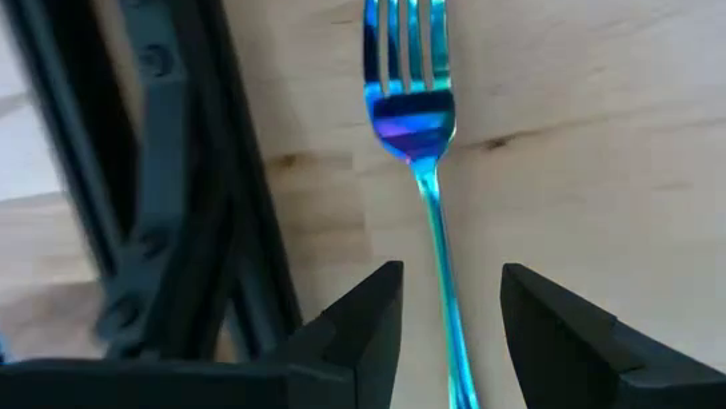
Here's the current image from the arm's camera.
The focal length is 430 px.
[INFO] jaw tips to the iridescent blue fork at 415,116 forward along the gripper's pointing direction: 3.7 cm
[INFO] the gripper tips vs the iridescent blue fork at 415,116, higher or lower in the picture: lower
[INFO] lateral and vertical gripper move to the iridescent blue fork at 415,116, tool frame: left 0.5 cm and up 3.4 cm
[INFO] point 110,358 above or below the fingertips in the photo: below
